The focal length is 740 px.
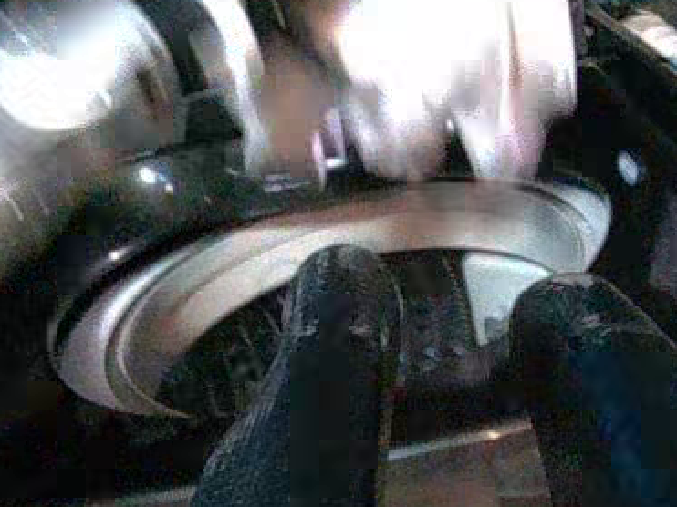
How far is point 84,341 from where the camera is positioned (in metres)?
0.577

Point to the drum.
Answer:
(371, 239)

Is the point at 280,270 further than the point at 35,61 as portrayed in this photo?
Yes

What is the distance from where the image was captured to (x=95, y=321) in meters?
0.593

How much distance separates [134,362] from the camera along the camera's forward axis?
61.6 cm

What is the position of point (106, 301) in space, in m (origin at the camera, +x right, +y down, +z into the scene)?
(-0.182, 0.038, 0.604)

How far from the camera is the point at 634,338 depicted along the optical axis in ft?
0.253

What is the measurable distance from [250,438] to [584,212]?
0.526 metres

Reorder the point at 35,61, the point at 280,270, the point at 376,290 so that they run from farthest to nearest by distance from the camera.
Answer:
the point at 280,270 > the point at 35,61 > the point at 376,290

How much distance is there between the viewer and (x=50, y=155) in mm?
253

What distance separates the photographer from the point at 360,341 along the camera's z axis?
0.083 m

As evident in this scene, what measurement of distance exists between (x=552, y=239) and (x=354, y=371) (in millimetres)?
540

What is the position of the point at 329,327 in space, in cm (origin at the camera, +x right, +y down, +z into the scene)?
(-0.1, 0.8, 8.3)

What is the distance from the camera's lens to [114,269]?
0.609m

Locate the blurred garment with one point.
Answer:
[435,20]

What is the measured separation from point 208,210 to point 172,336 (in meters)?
0.113

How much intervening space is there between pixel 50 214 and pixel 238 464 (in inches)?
8.83

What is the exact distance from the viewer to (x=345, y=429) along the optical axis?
0.069 metres

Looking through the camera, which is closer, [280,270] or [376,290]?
[376,290]
